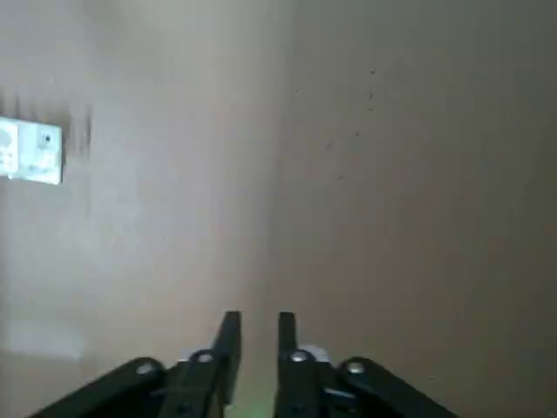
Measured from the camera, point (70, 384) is 67.0 cm away.
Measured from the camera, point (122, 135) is 57.2 cm away.
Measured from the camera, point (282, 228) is 57.8 cm away.
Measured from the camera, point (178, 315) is 62.4 cm away.
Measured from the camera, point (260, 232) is 58.3 cm away.
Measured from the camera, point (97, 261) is 61.8 cm away.
